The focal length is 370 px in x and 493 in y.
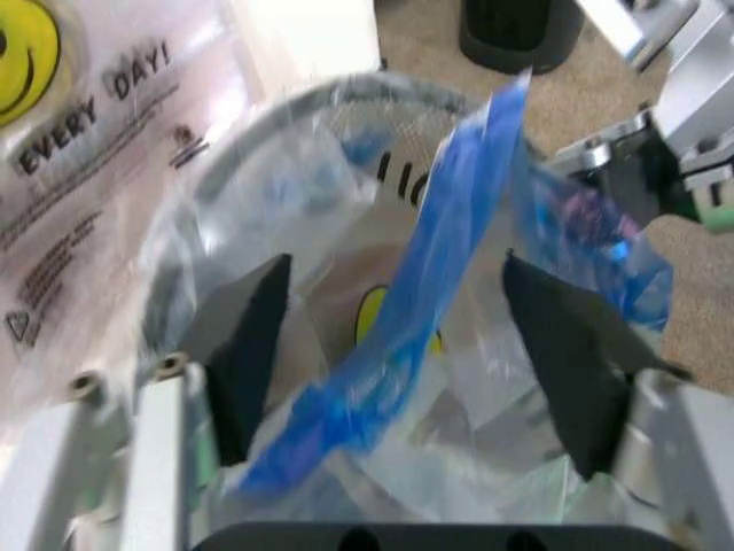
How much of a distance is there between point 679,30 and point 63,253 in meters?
0.433

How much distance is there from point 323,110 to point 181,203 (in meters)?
0.074

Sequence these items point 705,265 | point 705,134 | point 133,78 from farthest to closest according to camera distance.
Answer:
point 705,265, point 133,78, point 705,134

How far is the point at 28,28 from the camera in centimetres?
25.3

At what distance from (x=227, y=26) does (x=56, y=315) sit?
0.820 feet

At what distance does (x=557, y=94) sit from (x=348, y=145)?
0.636m

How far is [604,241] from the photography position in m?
0.156

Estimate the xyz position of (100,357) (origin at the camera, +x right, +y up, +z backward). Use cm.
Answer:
(-27.6, -6.1, -38.7)

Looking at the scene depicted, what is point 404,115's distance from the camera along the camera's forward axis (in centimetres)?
19.9

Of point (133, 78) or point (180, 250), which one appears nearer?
point (180, 250)

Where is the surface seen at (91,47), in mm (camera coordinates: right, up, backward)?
(-207, 132, -280)

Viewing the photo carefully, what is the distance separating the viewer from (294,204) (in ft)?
0.570

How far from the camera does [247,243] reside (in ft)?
0.539

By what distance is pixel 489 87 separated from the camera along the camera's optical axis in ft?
2.366

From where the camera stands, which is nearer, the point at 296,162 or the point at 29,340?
the point at 296,162

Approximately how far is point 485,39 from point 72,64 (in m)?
0.668

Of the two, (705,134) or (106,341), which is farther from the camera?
(106,341)

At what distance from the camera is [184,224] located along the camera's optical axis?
14.9cm

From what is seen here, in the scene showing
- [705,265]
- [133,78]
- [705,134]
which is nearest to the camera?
[705,134]

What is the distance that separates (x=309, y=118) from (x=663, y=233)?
0.566m

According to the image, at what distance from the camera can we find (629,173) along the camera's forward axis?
152 mm

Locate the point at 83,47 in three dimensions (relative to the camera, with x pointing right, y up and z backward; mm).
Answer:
(-210, 130, -277)

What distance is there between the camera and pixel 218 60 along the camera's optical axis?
344 millimetres
